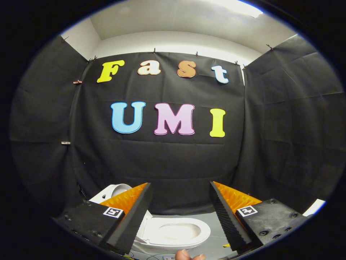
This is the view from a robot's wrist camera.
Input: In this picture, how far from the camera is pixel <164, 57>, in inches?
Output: about 49in
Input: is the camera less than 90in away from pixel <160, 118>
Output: yes
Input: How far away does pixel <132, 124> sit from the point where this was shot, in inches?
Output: about 41in
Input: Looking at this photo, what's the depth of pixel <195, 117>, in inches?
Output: about 43in
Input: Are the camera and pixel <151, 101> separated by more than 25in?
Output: yes
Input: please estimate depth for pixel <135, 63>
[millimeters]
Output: about 1186mm
